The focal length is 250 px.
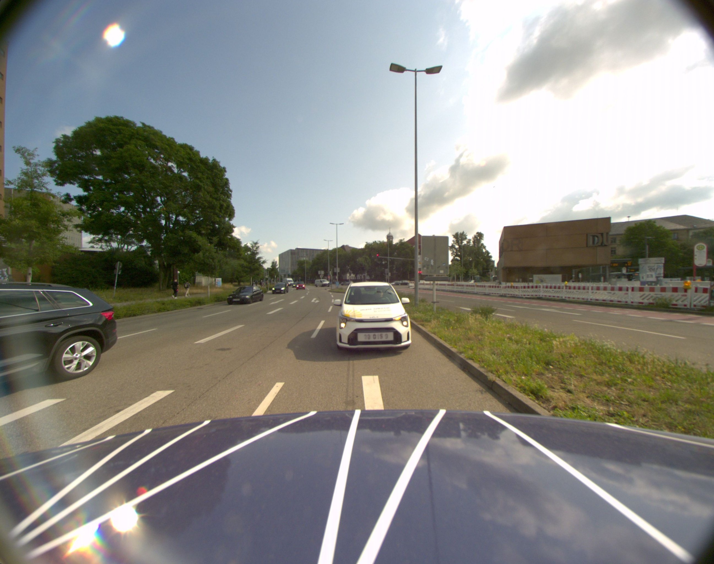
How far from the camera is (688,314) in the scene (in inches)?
407

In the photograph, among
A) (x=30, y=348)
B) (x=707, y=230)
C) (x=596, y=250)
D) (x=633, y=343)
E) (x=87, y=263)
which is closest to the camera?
(x=30, y=348)

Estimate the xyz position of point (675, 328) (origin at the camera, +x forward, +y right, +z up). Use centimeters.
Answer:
(825, 1044, -143)

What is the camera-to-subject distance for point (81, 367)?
14.0ft

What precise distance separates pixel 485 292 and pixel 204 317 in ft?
83.0

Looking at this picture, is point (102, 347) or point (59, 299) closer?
point (59, 299)

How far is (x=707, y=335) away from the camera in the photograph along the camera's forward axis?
23.4 feet

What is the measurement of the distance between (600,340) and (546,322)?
2.78 meters

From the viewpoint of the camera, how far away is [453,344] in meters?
5.59

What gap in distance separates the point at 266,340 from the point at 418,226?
8517 mm

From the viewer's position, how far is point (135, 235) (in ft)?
80.8

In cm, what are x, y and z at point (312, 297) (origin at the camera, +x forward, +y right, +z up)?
(2513, -462, -131)

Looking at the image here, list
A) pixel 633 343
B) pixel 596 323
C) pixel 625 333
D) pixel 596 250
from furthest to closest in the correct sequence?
pixel 596 250 → pixel 596 323 → pixel 625 333 → pixel 633 343

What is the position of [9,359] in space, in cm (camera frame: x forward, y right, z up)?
(343, -478, -102)

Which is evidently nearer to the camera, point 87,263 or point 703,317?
point 703,317

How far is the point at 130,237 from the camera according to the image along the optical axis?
2453 centimetres

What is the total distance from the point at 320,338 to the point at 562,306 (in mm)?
14833

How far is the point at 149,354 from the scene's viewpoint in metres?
6.18

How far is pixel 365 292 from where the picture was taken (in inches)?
246

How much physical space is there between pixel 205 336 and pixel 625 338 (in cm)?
1259

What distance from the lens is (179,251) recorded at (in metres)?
27.2

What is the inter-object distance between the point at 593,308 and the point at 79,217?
23995 millimetres
